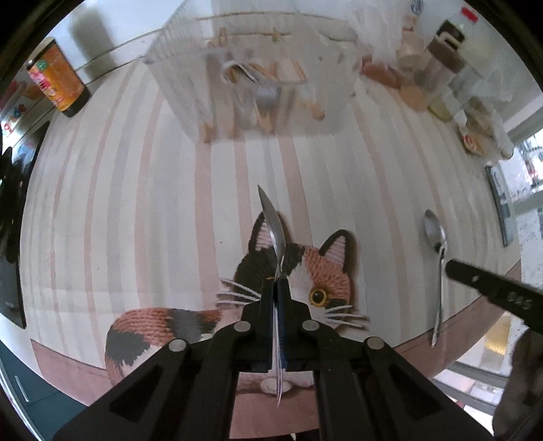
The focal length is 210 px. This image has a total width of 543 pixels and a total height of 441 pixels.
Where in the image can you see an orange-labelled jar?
(58,81)

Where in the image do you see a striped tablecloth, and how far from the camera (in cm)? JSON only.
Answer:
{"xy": [136, 204], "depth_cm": 16.8}

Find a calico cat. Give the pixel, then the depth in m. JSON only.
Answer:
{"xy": [322, 268], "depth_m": 0.170}

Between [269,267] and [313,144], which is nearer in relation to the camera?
[269,267]

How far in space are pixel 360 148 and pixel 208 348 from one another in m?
0.220

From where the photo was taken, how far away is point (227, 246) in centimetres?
16.8

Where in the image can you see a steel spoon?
[272, 224]

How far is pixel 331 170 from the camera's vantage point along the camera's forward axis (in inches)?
7.38

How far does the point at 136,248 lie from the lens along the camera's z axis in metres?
0.161

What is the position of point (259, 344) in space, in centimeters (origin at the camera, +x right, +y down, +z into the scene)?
(-0.5, 4.3, 7.1)

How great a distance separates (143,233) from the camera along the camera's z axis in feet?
0.537

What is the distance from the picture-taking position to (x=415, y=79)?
0.604ft

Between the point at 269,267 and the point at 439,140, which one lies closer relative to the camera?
the point at 269,267

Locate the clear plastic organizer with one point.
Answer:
(258, 78)

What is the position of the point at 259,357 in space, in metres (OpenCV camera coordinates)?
(-0.005, 0.045, 0.065)

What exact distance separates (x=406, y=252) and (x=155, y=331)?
252 millimetres

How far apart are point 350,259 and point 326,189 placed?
0.067 metres

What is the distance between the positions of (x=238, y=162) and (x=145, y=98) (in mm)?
173

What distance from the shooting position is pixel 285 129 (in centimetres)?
18.4

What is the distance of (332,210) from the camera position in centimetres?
18.0

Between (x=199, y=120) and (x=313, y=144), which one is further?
(x=313, y=144)

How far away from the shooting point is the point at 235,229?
17.1 cm
